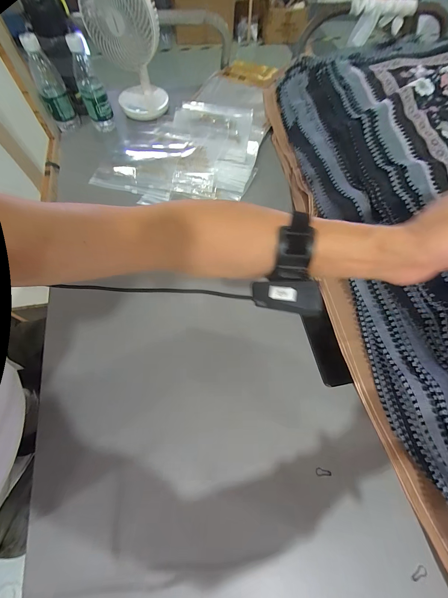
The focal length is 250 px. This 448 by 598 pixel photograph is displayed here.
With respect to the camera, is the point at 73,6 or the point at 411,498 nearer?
the point at 411,498

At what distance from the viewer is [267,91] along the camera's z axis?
69.4cm

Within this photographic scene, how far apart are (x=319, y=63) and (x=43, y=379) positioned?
866 mm

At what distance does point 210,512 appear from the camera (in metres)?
0.34

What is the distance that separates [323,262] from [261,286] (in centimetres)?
6.6

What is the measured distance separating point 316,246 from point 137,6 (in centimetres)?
65.4

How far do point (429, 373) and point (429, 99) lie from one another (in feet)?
1.73

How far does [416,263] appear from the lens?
23.0 centimetres

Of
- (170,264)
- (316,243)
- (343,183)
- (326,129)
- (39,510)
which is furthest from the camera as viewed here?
(326,129)

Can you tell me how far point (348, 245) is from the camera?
0.781 ft

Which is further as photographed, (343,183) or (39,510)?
(343,183)

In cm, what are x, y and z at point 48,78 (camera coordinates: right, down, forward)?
(-40.7, -51.1, 57.5)

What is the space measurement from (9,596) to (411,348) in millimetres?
1354

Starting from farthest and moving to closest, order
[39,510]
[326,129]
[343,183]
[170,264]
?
[326,129] → [343,183] → [39,510] → [170,264]

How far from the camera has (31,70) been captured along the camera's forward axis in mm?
557

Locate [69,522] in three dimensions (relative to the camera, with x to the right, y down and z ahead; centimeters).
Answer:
(-20.6, 29.8, 33.1)

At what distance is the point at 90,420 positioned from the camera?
1.308 ft

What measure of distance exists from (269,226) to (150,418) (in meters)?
0.36

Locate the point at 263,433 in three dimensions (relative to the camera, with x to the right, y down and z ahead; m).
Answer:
(0.063, 0.212, 0.392)

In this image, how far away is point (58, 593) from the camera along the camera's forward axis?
11.84 inches

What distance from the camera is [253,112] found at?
66.6cm

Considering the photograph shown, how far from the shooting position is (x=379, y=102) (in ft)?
1.60
